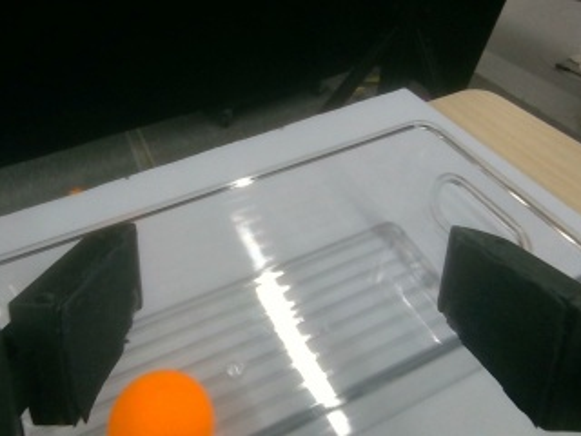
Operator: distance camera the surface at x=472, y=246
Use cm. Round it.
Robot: 9 centimetres
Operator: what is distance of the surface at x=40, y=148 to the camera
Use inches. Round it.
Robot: 41 inches
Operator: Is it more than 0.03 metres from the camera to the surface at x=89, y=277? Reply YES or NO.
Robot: YES
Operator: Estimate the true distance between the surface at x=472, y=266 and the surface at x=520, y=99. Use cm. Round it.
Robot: 181 centimetres
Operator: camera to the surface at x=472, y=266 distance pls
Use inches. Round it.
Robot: 4 inches
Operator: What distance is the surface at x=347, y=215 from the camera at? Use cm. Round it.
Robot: 25 centimetres
